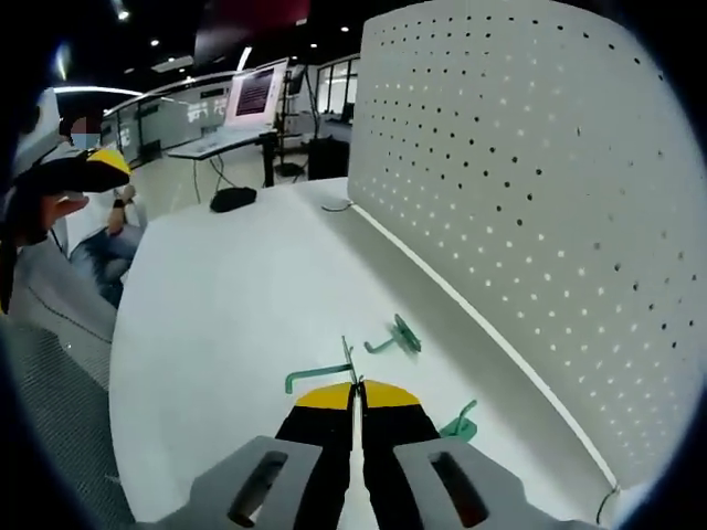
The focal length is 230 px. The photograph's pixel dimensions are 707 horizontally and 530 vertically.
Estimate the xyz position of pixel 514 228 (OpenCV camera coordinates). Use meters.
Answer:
(0.147, -0.043, 0.181)

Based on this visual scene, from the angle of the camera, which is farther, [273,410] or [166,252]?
[166,252]

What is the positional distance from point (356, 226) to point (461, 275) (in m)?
0.192

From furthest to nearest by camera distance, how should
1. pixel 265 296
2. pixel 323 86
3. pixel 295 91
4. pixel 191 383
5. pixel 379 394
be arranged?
pixel 323 86 → pixel 295 91 → pixel 265 296 → pixel 191 383 → pixel 379 394

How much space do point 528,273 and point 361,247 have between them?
0.735ft

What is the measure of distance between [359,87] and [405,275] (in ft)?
1.047

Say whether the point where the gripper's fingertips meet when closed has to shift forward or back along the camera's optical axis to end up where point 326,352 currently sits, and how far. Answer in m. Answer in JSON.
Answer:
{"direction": "forward", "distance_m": 0.077}

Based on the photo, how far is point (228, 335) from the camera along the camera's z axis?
0.202 m

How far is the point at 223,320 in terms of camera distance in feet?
0.703

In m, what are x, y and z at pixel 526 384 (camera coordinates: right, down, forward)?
(0.182, 0.120, 0.180)

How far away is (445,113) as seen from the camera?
0.198m

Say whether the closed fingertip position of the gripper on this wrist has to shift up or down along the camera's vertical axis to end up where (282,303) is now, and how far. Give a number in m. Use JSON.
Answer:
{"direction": "up", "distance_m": 0.023}

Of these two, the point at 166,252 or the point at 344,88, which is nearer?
the point at 166,252

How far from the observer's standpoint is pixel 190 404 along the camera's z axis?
0.458 ft

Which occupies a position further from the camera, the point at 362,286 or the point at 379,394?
the point at 362,286

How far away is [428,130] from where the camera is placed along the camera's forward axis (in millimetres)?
229

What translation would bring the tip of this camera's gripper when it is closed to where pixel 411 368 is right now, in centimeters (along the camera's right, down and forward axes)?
(3.9, 3.2, 7.1)

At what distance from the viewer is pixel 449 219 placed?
250 millimetres

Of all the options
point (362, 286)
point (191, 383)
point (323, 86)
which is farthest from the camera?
point (323, 86)

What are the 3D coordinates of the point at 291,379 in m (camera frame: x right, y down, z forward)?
(-0.056, 0.090, 0.179)

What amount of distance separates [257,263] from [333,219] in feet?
0.523

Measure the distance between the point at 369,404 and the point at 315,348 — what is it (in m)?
0.135

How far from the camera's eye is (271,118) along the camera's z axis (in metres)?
0.537

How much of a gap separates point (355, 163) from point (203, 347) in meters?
0.368

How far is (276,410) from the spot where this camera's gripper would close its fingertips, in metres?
0.097

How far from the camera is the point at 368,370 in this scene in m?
0.195

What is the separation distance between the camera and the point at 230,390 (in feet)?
0.527
